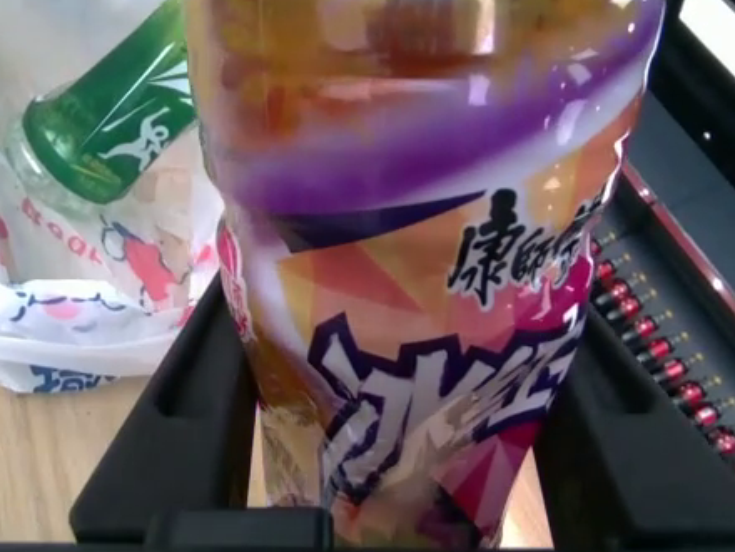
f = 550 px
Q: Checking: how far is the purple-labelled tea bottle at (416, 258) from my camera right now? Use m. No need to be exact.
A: 0.07
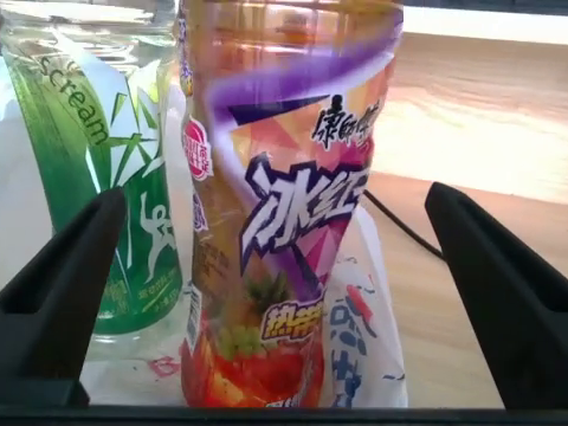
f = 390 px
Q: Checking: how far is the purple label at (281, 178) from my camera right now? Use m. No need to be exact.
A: 0.11
